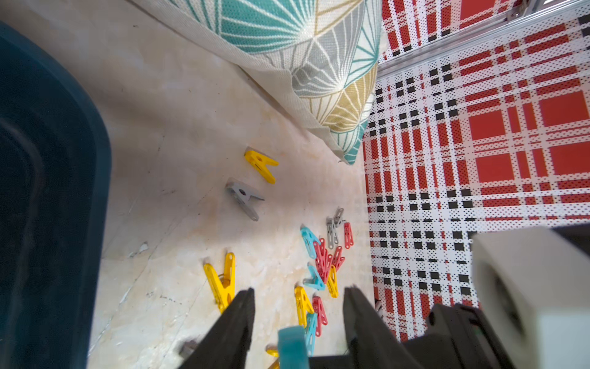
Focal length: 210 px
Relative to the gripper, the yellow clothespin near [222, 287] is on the left.
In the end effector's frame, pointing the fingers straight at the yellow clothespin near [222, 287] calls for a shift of 74 mm to the left and 90 mm down.
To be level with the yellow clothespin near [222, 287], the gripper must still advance 76 mm.
